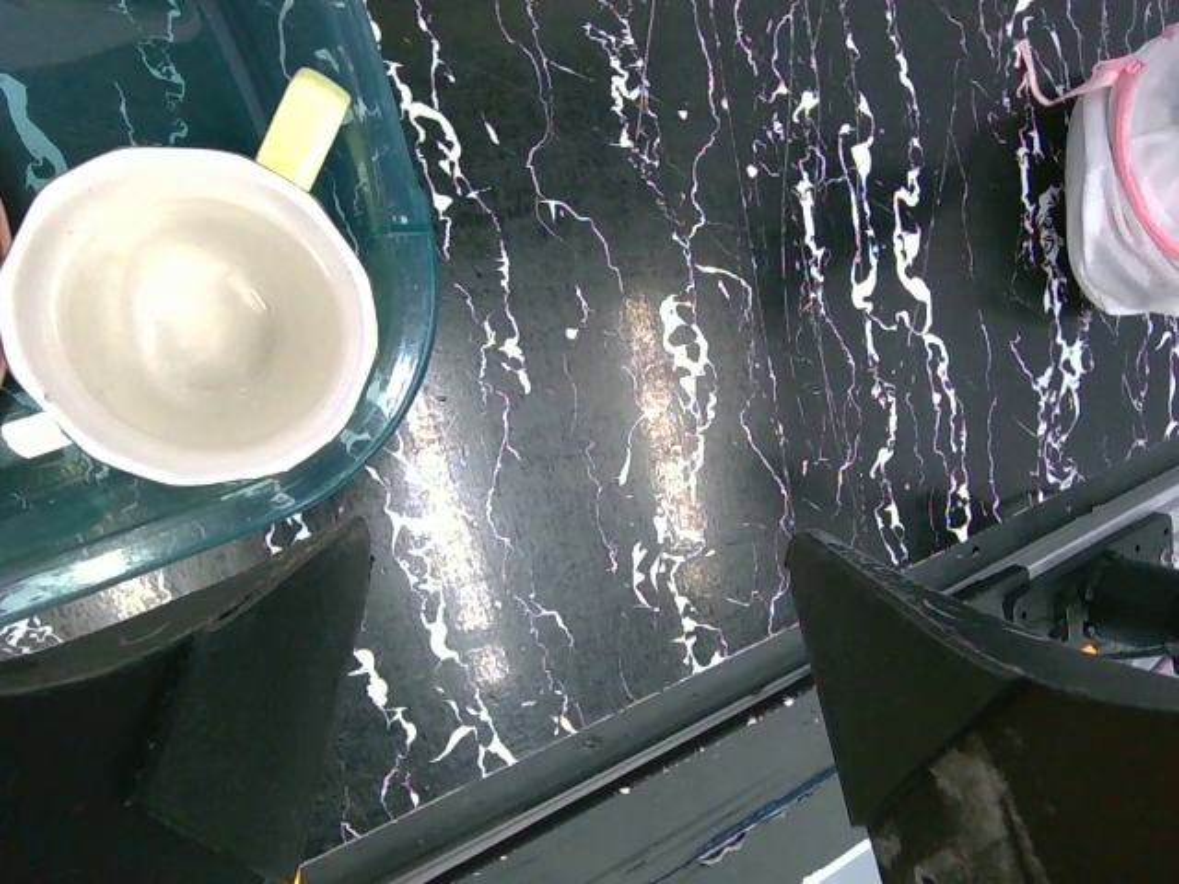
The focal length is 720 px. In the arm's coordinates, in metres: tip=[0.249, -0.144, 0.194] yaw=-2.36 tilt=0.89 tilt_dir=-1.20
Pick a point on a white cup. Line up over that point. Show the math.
White cup: at (190, 317)
Where the gripper would land: (401, 464)
Gap right in the picture ≈ -0.079 m
Gap up in the picture ≈ 0.058 m
Picture right, in the arm's axes = (cos(yaw), sin(yaw)) = (cos(-2.36), sin(-2.36)) = (-0.710, -0.704)
Picture up, in the arm's axes = (-sin(yaw), cos(yaw)) = (0.704, -0.710)
Move = gap right × picture right + gap up × picture up = -0.079 × (-0.710, -0.704) + 0.058 × (0.704, -0.710) = (0.097, 0.014) m
New position = tip + move = (0.249, -0.144) + (0.097, 0.014) = (0.346, -0.130) m
Length of the move = √(0.097² + 0.014²) = 0.098 m
Lined up before moving (within 0.02 m)? 0.098 ≥ 0.02, so no
